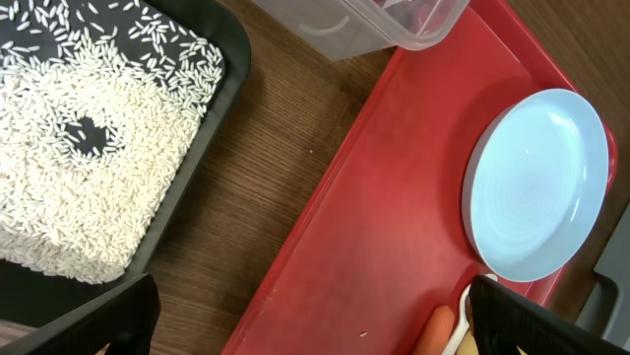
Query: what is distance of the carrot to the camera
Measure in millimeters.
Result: Looks like 286 millimeters.
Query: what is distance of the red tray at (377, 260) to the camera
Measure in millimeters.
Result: Looks like 270 millimeters.
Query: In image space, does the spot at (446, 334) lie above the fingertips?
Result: No.
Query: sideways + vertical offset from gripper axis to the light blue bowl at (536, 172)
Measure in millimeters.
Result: Aligning the claw with the light blue bowl at (536, 172) in the gripper frame takes 224 millimeters to the right and 63 millimeters down.
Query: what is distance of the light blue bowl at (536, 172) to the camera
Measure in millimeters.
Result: Looks like 319 millimeters.
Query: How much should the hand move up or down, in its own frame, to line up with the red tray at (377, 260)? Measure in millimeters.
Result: For the arm to point straight at the red tray at (377, 260), its up/down shift in gripper coordinates is 109 millimeters down.
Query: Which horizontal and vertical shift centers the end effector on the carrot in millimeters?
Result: Jog 112 millimeters to the right and 176 millimeters down.
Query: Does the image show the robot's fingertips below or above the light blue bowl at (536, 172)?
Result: In the image, the robot's fingertips are below the light blue bowl at (536, 172).
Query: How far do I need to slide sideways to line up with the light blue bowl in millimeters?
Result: From here, 224 millimeters to the right.
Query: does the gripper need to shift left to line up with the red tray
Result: No.
